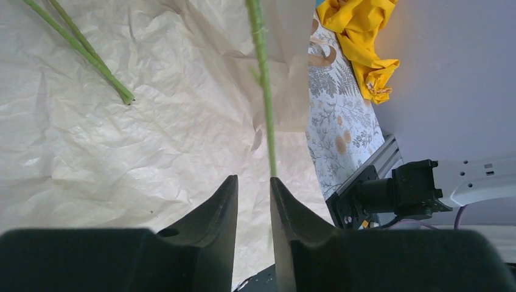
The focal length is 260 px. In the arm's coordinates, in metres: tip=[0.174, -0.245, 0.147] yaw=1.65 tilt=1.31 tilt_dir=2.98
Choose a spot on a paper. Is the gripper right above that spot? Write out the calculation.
Paper: pixel (112, 164)
Where the gripper would land: (158, 204)
Error right in the picture ~ -0.046 m
Error up in the picture ~ 0.030 m
Picture right, in the arm's axes = (cos(yaw), sin(yaw)) = (cos(1.65), sin(1.65)) = (-0.079, 0.997)
Picture up, in the arm's axes = (-sin(yaw), cos(yaw)) = (-0.997, -0.079)
Move = error right * picture right + error up * picture up = -0.046 * (-0.079, 0.997) + 0.030 * (-0.997, -0.079) = (-0.026, -0.048) m
New position = tip + move = (0.174, -0.245) + (-0.026, -0.048) = (0.148, -0.293) m
Distance to move = sqrt((-0.026)**2 + (-0.048)**2) = 0.055 m
Lined up (within 0.02 m)? 0.055 >= 0.02, so no
